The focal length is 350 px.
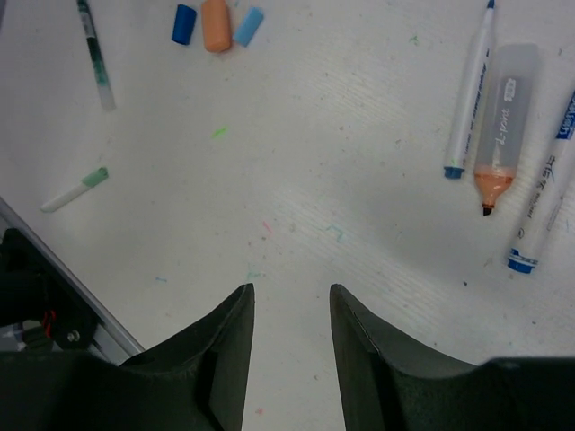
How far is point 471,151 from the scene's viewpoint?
227 millimetres

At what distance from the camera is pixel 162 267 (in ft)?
1.182

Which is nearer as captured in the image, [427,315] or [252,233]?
[427,315]

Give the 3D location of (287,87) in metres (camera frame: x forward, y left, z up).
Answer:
(0.286, 0.006, 0.108)

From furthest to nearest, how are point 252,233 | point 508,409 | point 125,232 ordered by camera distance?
point 125,232
point 252,233
point 508,409

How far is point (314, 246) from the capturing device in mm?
284

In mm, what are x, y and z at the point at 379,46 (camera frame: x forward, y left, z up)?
(252, -61, 125)

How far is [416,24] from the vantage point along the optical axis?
240 mm

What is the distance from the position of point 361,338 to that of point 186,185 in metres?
0.286

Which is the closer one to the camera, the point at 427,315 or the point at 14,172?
the point at 427,315

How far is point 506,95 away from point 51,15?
49.2 centimetres

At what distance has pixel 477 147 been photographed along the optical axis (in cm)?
22.1

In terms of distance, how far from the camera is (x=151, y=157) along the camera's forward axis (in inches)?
14.07

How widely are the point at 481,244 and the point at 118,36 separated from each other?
1.304ft

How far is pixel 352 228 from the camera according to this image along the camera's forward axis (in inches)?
10.59

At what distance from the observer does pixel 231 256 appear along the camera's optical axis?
321 millimetres

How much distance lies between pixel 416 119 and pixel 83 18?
0.376 m

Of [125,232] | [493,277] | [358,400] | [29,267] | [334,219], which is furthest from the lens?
[29,267]

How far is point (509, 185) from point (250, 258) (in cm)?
20.4

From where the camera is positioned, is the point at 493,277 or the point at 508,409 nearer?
the point at 508,409

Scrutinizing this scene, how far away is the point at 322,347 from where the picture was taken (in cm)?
28.7

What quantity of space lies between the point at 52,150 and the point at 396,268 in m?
0.429

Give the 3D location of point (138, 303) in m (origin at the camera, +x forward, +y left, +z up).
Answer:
(0.380, 0.169, -0.089)
